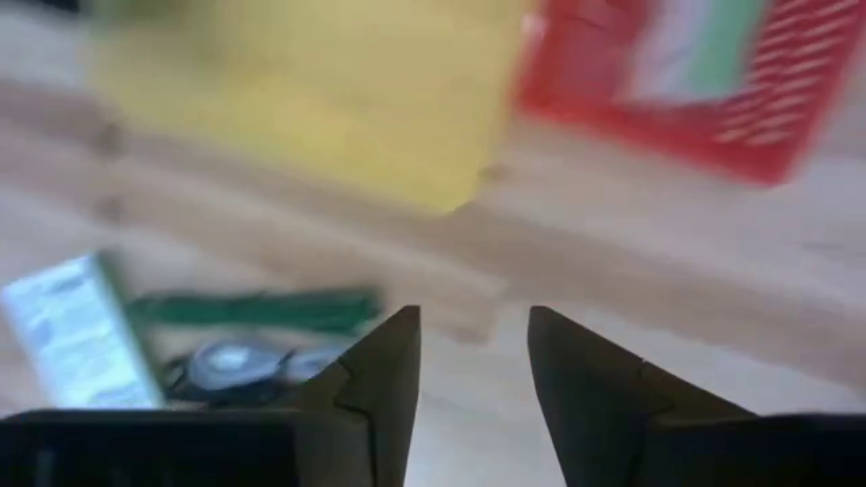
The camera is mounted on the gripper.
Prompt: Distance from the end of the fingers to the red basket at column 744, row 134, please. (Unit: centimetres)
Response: 14.8cm

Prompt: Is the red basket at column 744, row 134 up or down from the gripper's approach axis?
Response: up

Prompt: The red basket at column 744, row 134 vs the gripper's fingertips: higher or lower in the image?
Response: higher

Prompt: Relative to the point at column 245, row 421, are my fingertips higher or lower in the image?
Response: higher

